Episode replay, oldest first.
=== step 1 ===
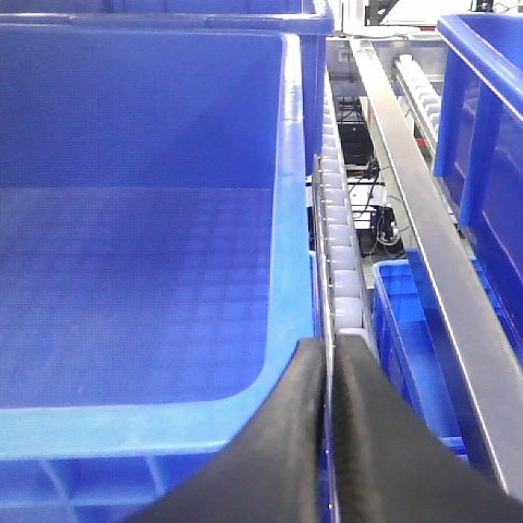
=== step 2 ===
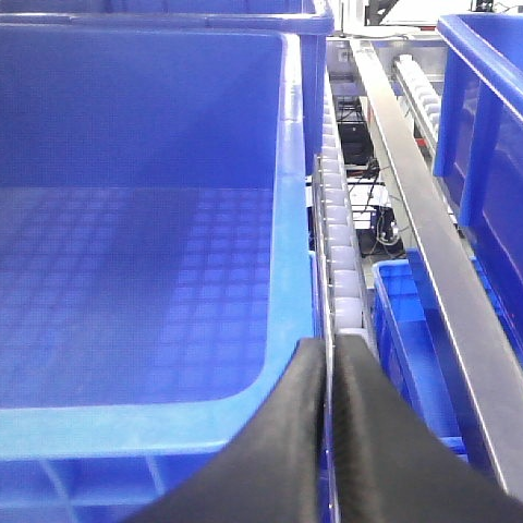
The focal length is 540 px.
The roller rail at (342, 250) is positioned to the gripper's right.
